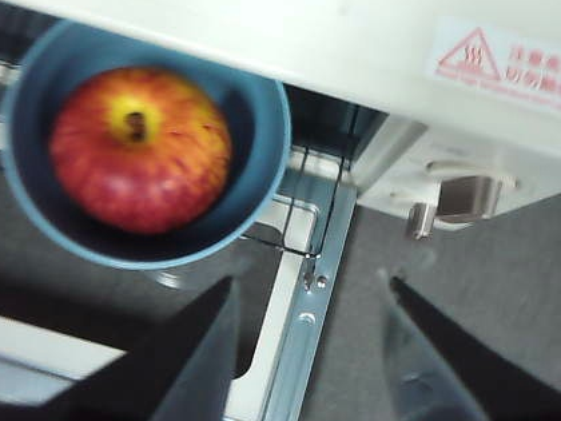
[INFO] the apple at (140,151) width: 7.3 cm
